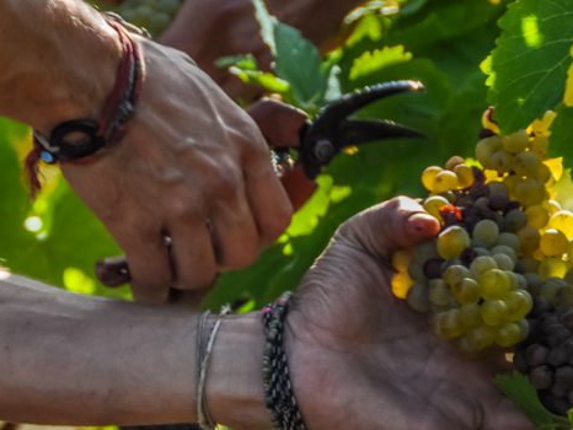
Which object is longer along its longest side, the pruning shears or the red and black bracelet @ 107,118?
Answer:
The pruning shears is physically larger.
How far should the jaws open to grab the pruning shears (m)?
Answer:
About 0.04m, judging by the image.
